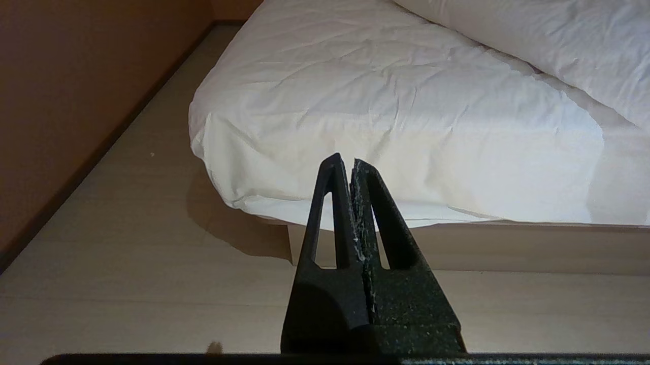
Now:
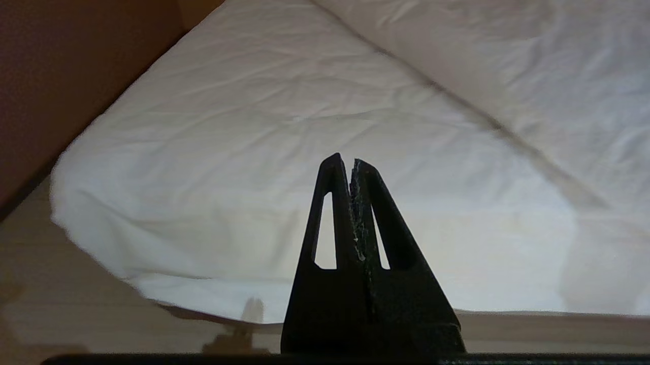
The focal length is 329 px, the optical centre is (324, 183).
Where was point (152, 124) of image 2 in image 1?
[265, 71]
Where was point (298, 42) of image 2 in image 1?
[358, 16]
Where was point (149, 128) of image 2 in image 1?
[263, 73]
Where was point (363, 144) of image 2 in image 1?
[437, 82]
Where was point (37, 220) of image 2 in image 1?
[114, 180]
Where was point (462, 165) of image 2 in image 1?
[515, 97]
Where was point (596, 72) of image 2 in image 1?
[623, 20]
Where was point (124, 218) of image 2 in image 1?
[249, 140]
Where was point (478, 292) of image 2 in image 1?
[523, 203]
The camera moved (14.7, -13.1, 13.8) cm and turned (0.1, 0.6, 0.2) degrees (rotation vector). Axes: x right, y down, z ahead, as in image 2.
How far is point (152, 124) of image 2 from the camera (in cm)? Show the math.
Same point in image 1: (265, 71)
Lens distortion: small
Without the rotation = (265, 71) rotated by (-0.1, -0.6, -0.2) degrees = (261, 72)
Disparity in x = 261 − 152 = 109 px
Pixels from centre = 261 − 324 = -63 px
Depth = (focal length × move right − pixels from centre × move ahead) / disparity = (329 × 14.7 − (-63) × 13.8) / 109 = (4836.3 − (-869.4)) / 109 = 5705.7 / 109 = 52.3 cm
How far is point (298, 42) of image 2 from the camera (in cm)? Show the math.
Same point in image 1: (358, 16)
Lens distortion: small
Without the rotation = (358, 16) rotated by (-0.1, -0.6, -0.2) degrees = (354, 17)
Disparity in x = 354 − 298 = 56 px
Pixels from centre = 354 − 324 = 30 px
Depth = (focal length × move right − pixels from centre × move ahead) / disparity = (329 × 14.7 − 30 × 13.8) / 56 = (4836.3 − 414) / 56 = 4422.3 / 56 = 79.0 cm
